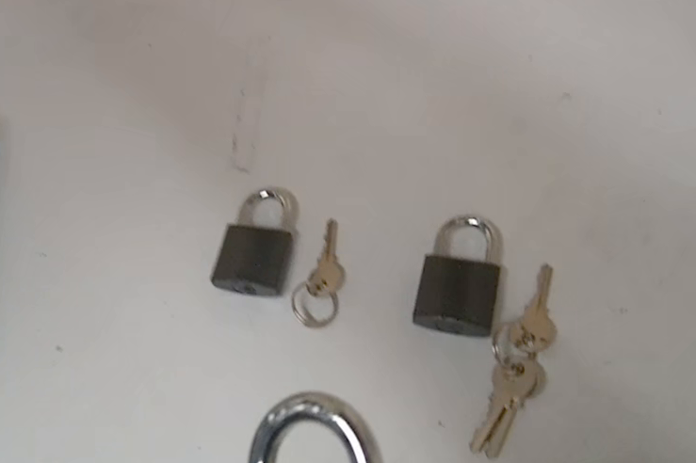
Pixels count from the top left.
Q: After a horizontal flip of the image, would the padlock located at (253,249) sit on the left side of the key located at (517,379)?
Options: yes | no
A: no
Q: If this image were mirrored left-to-right, would the padlock then be to the right or left of the key located at (517,379)?
Options: left | right
A: right
